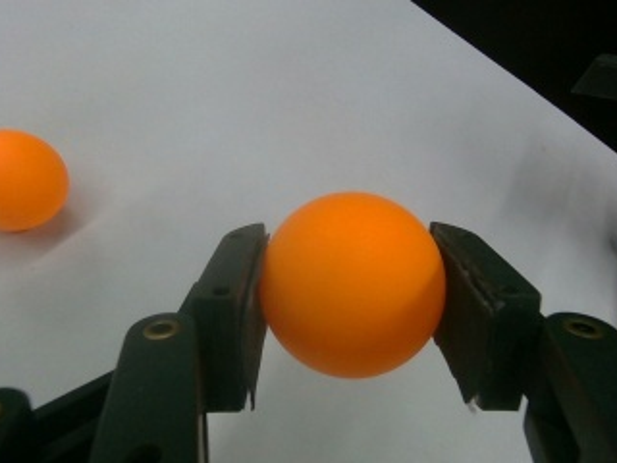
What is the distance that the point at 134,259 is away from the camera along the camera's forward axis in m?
0.19

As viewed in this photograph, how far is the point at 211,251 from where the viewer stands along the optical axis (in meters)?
0.20

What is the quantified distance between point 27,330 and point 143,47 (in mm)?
187

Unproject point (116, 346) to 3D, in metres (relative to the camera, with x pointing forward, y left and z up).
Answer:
(0.168, 0.077, -0.046)

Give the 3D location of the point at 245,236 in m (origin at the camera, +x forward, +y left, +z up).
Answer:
(0.097, 0.015, -0.001)

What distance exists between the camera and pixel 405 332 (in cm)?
7.0

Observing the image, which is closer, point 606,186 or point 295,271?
point 295,271

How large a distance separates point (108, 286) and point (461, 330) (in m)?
0.15

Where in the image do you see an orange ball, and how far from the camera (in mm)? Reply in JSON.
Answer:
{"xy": [349, 282], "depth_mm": 67}

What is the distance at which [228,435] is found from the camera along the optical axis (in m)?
0.17

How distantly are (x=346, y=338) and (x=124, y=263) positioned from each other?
0.15 meters

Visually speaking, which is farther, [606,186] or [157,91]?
[606,186]

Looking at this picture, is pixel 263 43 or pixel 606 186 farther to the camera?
pixel 606 186

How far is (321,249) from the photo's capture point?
0.07 metres

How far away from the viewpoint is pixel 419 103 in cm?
33.8

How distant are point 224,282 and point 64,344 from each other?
4.84 inches

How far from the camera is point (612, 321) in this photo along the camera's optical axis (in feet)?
0.92

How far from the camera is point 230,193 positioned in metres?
0.23
